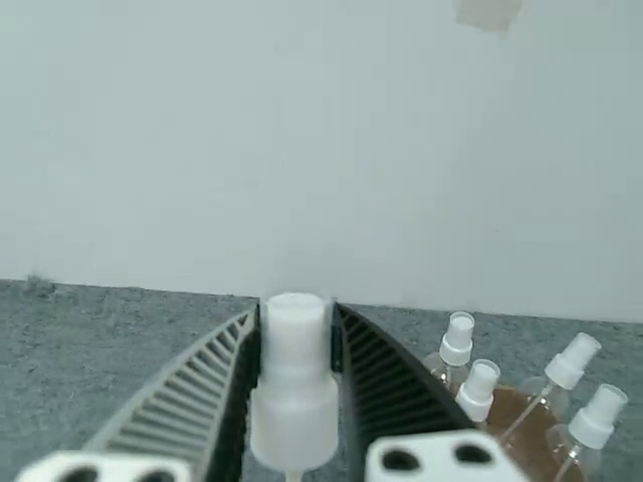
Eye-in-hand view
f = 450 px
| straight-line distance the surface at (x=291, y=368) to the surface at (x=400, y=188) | 46.8 cm |
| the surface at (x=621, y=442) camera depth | 47.9 cm |
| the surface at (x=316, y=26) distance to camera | 45.2 cm |
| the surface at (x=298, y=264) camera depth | 62.3 cm |
